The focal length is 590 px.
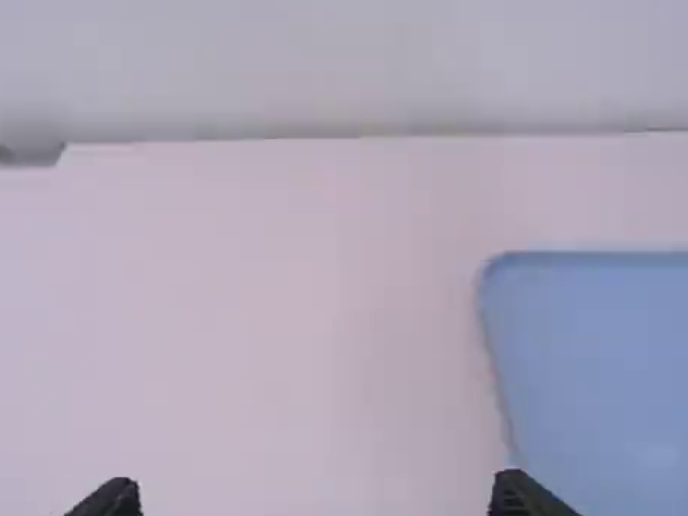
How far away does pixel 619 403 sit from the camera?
34.7cm

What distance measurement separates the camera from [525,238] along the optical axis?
0.45m

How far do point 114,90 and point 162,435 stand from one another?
32.0 cm

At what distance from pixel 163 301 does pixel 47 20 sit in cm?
25.3

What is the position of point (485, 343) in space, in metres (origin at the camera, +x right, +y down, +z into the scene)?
(0.090, 0.055, 0.377)

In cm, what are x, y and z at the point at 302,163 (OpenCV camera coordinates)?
(-3.6, -8.0, 50.7)

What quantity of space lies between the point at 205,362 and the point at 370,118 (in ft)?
0.95

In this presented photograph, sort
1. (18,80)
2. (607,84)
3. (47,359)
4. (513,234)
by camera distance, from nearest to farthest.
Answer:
(47,359) < (513,234) < (18,80) < (607,84)

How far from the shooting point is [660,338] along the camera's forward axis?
1.256 feet

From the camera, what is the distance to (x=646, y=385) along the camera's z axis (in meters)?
0.36

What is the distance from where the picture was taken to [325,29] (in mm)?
484

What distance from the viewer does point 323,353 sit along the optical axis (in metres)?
0.37

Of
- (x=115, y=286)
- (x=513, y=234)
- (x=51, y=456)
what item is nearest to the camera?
(x=51, y=456)

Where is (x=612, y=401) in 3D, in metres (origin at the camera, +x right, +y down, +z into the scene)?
(0.158, 0.085, 0.348)

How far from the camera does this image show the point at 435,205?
0.47 metres

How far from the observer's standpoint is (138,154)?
1.673ft

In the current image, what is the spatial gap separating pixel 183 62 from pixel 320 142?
0.440 ft

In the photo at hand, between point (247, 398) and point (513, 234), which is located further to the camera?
point (513, 234)

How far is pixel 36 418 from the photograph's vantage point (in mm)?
328

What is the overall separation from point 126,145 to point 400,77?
9.77 inches

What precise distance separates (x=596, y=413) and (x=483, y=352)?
0.238 feet

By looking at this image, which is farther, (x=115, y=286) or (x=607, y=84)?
(x=607, y=84)

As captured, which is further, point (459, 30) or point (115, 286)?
point (459, 30)
